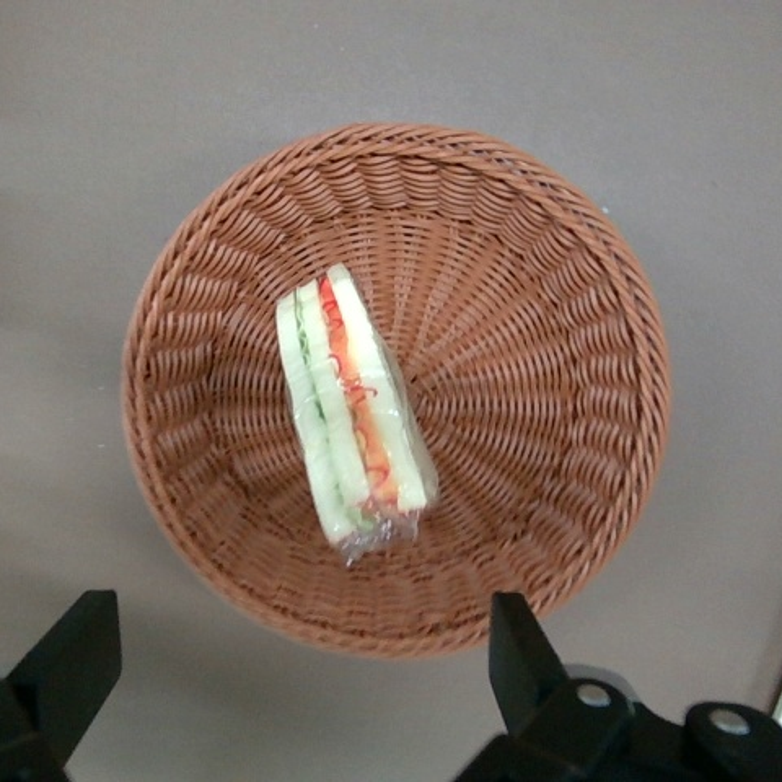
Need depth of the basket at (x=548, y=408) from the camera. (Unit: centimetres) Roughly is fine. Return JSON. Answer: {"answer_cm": 37}
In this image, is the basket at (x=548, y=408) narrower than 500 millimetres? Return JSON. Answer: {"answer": true}
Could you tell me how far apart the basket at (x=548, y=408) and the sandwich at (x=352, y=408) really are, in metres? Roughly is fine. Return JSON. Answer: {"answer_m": 0.14}
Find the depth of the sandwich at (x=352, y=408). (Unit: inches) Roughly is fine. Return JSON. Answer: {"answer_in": 12}
